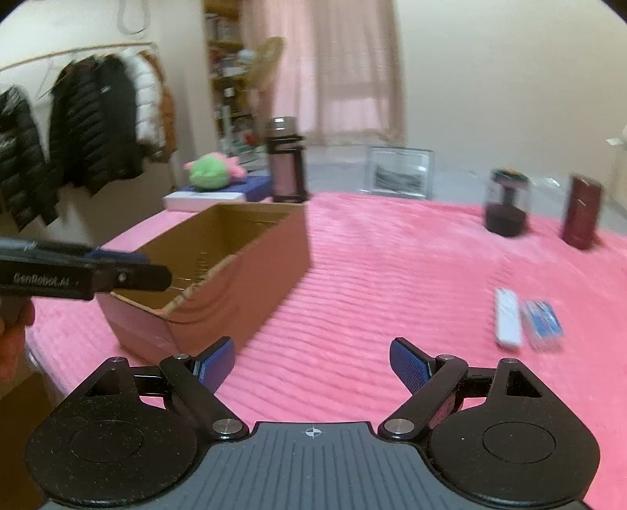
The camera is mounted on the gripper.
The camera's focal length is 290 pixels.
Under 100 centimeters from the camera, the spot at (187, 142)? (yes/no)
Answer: No.
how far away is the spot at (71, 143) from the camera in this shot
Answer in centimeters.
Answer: Estimated at 97.4 centimeters.
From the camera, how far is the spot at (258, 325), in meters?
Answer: Around 0.422 meters.
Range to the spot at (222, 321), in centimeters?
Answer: I'd say 34.4 centimeters.
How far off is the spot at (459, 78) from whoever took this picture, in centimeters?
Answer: About 103.3 centimeters.
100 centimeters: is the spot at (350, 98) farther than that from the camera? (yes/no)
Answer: Yes.
